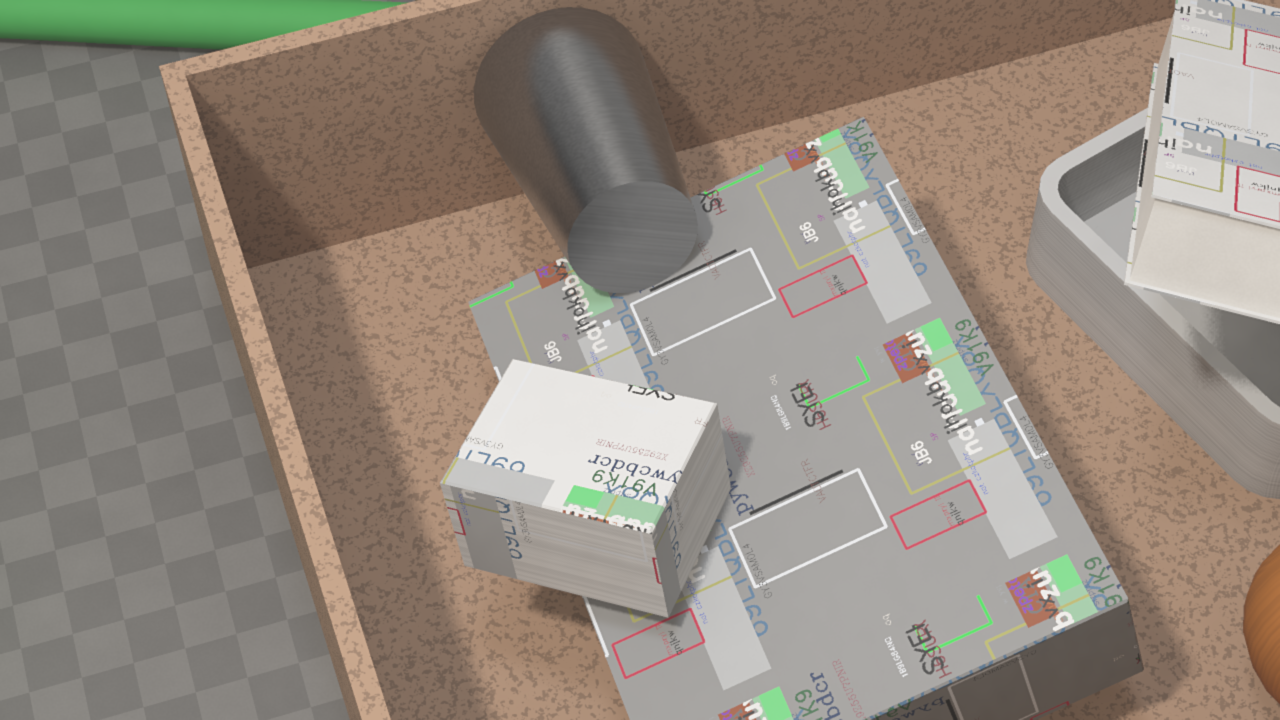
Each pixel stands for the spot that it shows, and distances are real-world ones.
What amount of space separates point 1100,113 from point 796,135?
0.433ft

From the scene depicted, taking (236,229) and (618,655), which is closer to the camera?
(618,655)

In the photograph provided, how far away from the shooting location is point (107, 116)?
1.018 meters

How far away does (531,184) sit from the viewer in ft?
2.840

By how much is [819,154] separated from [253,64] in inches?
8.44

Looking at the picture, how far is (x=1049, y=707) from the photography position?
0.793 metres

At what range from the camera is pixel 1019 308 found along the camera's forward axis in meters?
0.945

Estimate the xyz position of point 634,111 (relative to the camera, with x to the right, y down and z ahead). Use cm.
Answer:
(-0.2, -9.2, 86.2)

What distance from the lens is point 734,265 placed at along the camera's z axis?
2.806 ft

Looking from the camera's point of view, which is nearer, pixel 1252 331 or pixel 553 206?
pixel 553 206

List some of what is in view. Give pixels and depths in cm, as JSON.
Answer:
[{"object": "cup", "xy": [589, 146], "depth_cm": 84.5}]

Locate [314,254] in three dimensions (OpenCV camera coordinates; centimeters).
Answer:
(-13.5, -4.4, 96.7)

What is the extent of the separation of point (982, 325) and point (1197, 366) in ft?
0.316

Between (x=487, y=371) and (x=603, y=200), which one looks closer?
(x=603, y=200)

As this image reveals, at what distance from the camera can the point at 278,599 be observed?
0.872m

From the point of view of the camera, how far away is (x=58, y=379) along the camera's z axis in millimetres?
934

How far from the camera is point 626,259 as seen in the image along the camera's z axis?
849 mm

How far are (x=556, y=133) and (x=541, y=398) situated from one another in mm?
119
